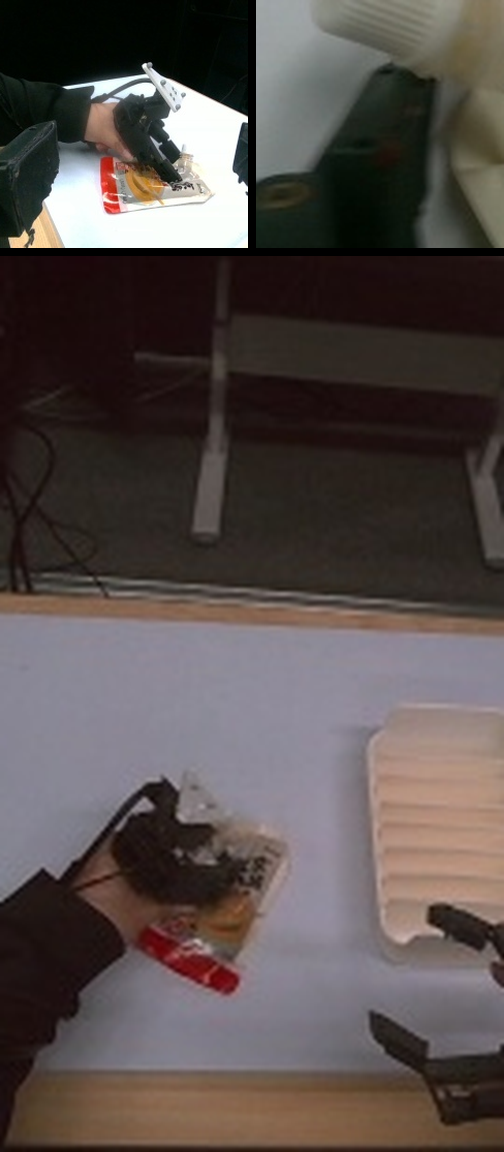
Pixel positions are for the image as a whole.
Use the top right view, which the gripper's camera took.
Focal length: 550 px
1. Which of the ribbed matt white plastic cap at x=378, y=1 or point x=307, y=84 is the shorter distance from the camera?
the ribbed matt white plastic cap at x=378, y=1
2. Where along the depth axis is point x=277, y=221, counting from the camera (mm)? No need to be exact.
about 66mm
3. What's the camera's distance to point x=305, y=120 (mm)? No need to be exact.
about 123mm
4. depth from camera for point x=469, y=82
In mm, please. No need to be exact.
about 93mm
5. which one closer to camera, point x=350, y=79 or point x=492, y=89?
point x=492, y=89
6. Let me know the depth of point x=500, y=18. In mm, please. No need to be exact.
about 87mm
